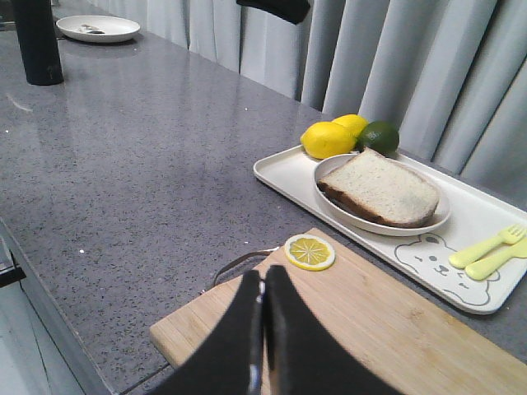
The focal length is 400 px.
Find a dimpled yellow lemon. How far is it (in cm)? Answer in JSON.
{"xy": [324, 140], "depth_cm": 65.8}
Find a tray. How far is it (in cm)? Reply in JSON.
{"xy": [480, 214], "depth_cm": 60.4}
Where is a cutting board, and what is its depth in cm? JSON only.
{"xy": [407, 341], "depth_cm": 37.6}
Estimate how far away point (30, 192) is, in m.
0.530
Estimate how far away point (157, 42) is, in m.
1.216
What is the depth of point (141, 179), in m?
0.585
